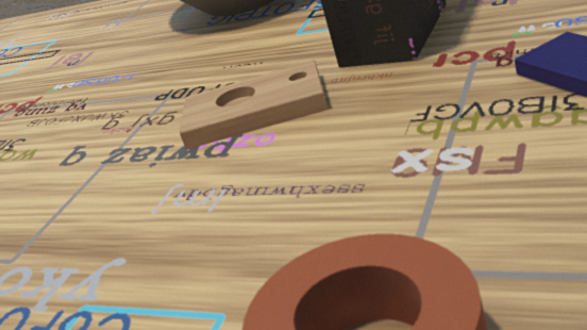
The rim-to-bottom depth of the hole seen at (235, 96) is 0.5 centimeters.
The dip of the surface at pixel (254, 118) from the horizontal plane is 89°.
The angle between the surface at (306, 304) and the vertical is 0°.
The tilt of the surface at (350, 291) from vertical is 0°.
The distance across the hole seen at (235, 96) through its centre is 2.0 centimeters.
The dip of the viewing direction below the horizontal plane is 29°.
